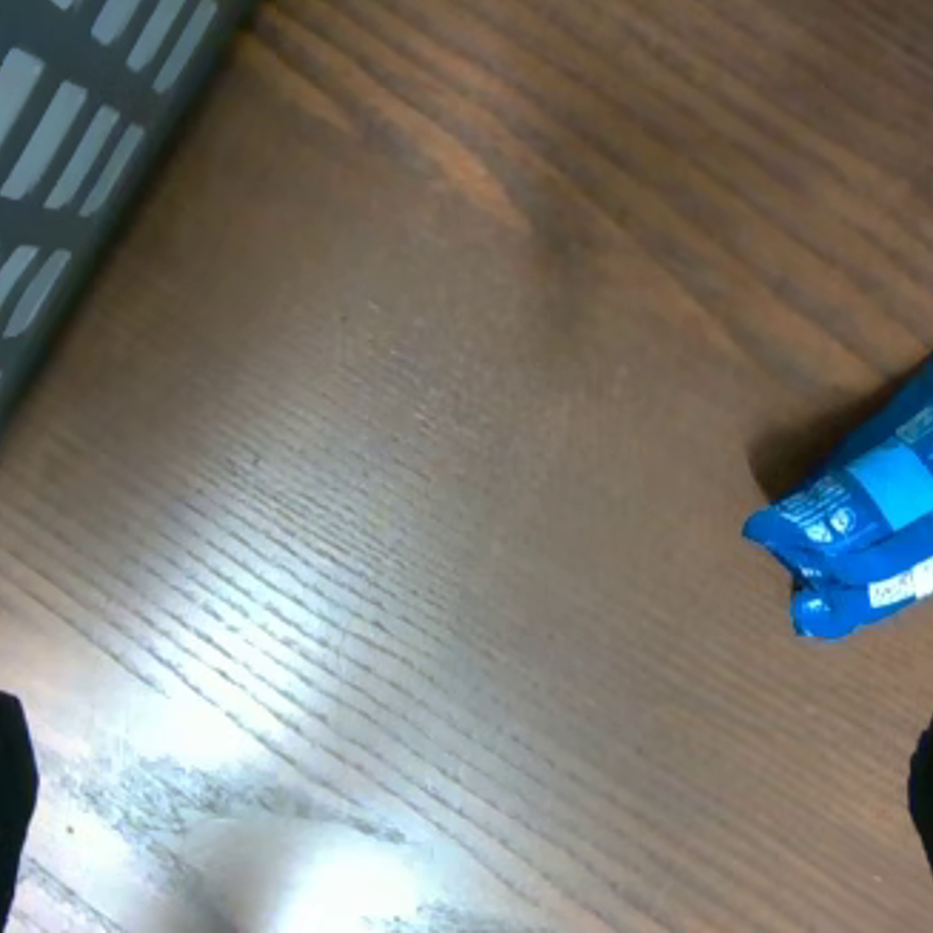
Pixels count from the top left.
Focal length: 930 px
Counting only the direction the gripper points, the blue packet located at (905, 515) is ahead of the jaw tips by 14 centimetres.
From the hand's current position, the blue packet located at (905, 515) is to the right.
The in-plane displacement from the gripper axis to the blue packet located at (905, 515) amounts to 12 centimetres to the right and 6 centimetres down.
